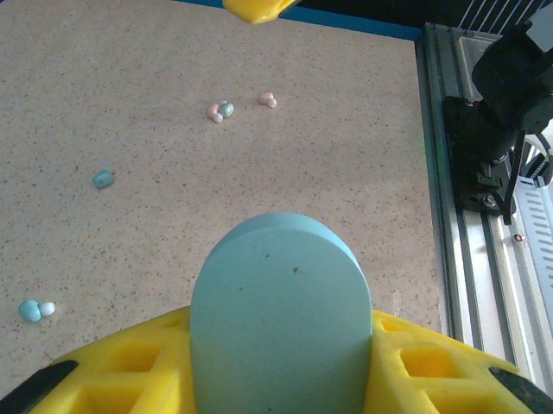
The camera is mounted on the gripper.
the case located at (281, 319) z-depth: 2.7in
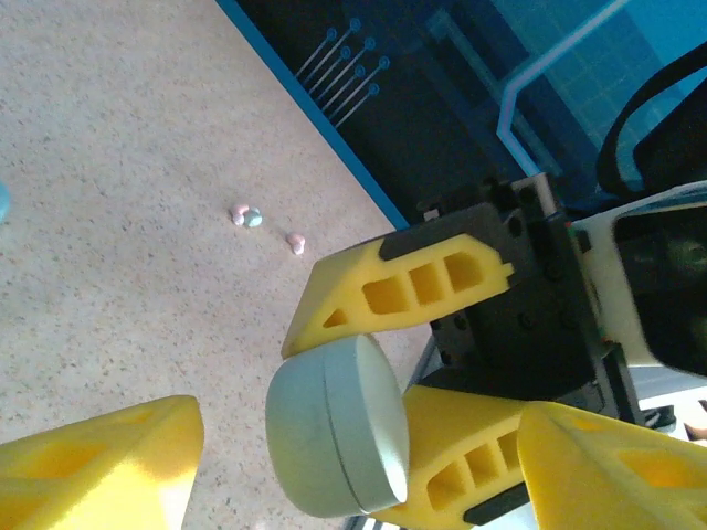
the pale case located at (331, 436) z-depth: 3.4in
